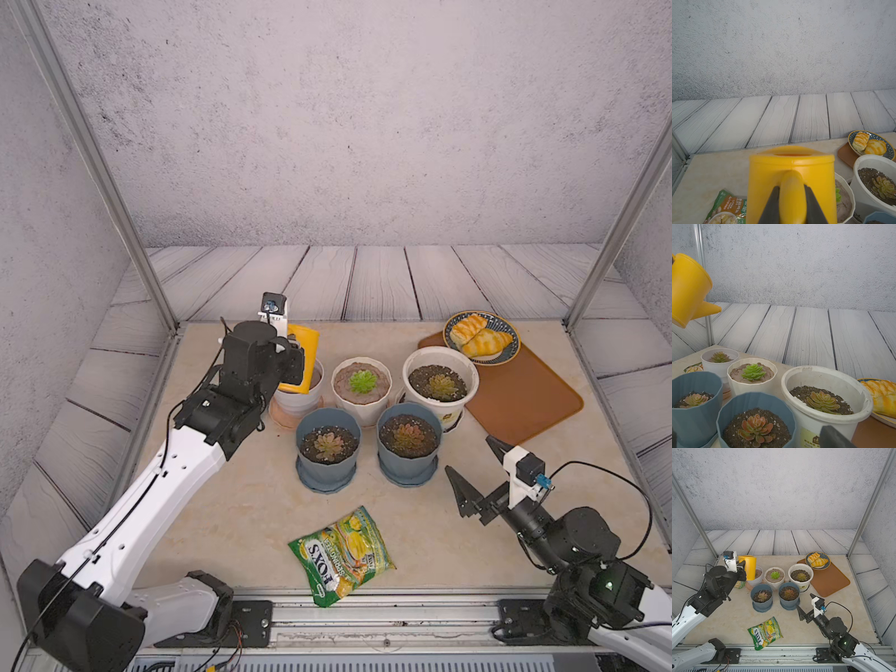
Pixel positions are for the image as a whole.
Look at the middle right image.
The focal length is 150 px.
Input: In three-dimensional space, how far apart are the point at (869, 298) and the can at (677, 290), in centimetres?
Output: Straight line: 57.1 centimetres.
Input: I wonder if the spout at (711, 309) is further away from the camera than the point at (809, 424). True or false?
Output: true
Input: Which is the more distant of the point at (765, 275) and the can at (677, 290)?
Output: The point at (765, 275) is further away.
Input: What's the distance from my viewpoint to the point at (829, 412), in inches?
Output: Around 12.2 inches.
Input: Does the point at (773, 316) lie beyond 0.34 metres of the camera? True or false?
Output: true
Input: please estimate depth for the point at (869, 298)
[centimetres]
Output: Close to 57.4 centimetres.
